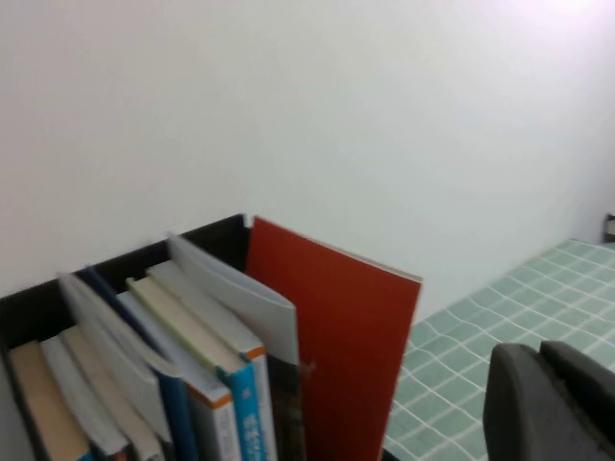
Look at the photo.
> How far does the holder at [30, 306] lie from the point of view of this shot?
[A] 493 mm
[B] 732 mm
A
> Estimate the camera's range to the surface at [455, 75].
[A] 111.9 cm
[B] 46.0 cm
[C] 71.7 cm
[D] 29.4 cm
C
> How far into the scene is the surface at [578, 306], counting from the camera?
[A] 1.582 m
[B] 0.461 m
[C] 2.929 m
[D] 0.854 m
D
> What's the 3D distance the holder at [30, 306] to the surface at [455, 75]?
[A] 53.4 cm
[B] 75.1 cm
A
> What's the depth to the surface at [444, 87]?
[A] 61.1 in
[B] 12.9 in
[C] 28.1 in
C
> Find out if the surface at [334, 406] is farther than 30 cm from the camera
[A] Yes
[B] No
A
